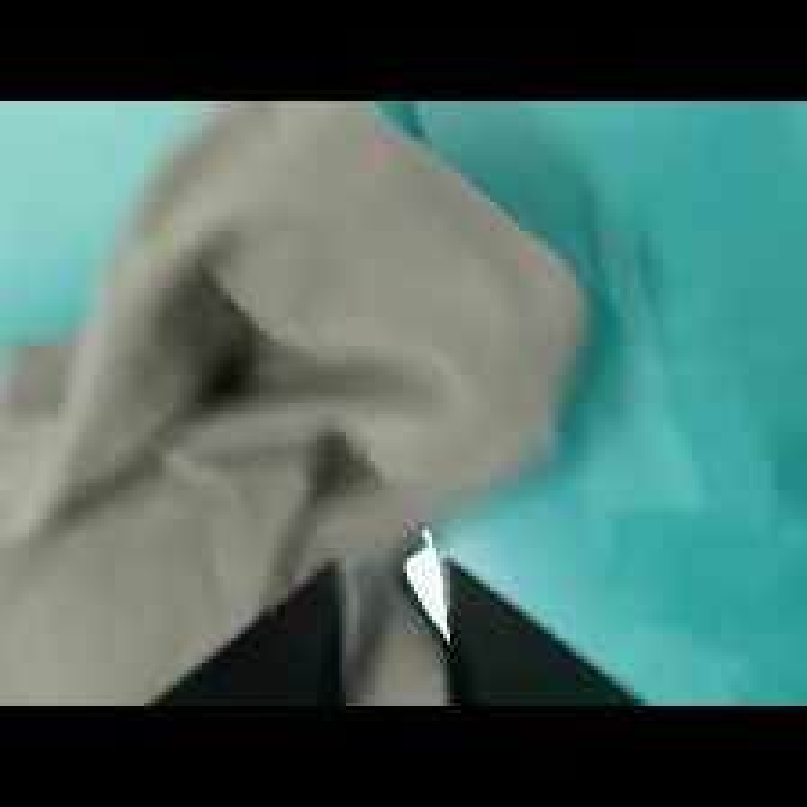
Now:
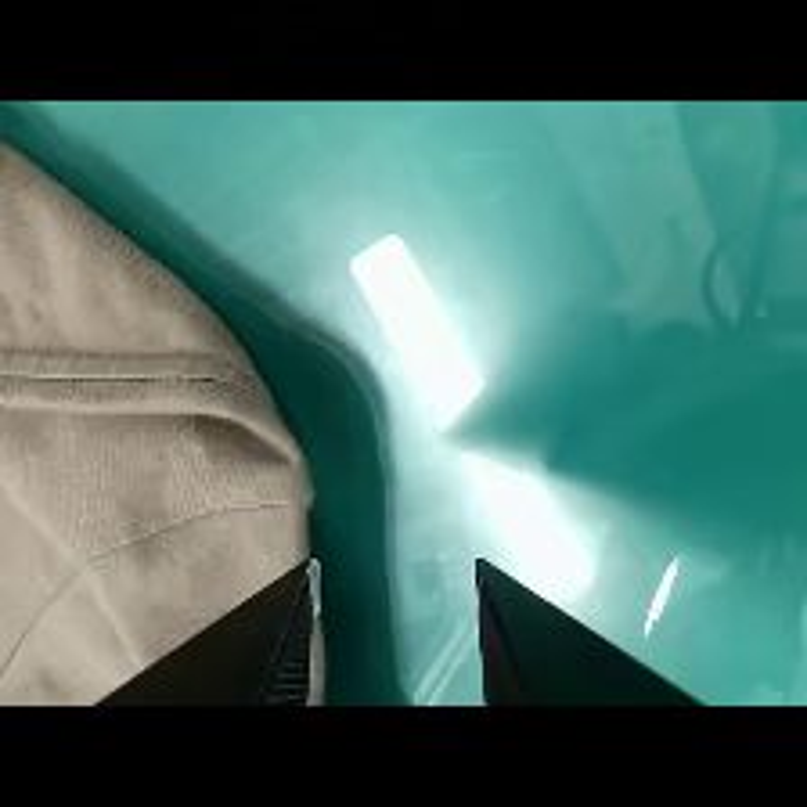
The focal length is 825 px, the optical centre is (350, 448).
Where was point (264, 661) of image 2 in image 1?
on the gripper
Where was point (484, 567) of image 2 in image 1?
on the gripper
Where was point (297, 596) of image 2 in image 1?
on the gripper
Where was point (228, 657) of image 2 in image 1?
on the gripper
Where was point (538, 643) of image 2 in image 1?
on the gripper
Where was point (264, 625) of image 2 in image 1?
on the gripper
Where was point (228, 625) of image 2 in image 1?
on the gripper
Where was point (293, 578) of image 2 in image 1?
on the gripper
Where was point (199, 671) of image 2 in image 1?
on the gripper
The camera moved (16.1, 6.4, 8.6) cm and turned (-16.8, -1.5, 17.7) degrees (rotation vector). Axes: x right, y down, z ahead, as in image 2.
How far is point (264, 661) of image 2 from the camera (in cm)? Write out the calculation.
In image 1: it moves with the camera, so can't triangulate
Estimated depth ≈ 14.8 cm
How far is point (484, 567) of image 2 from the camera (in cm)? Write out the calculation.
In image 1: it moves with the camera, so can't triangulate
Estimated depth ≈ 19.0 cm
